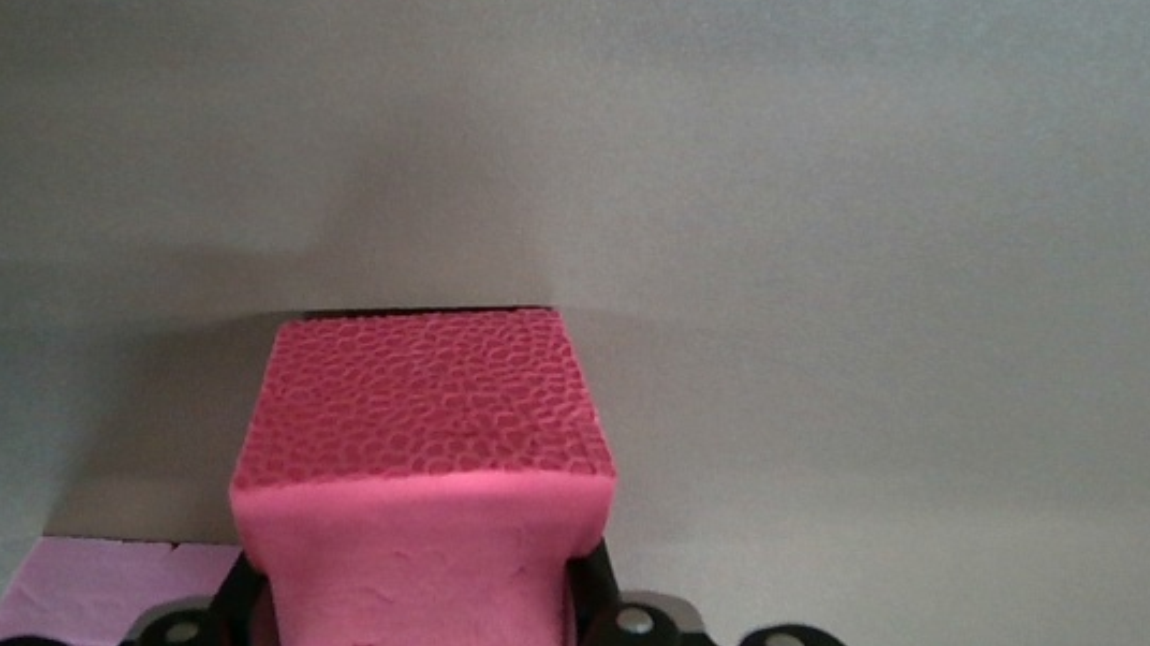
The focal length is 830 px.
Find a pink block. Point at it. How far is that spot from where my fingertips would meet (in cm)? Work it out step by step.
Where the fingertips would meet: pixel (428, 548), depth ≈ 16.4 cm
Pink block: pixel (423, 477), depth ≈ 12.4 cm
Forward = object depth - fingertip depth = 12.4 - 16.4 = -4.0 cm
Right of the fingertips ≈ 0.2 cm
Down from the fingertips ≈ -2.5 cm
Total distance = sqrt(forward^2 + right^2 + down^2) = sqrt((-4.0)^2 + 0.2^2 + (-2.5)^2) = 4.7 cm
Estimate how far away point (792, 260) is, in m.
0.181
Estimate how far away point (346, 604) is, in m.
0.128
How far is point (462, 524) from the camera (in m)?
0.125
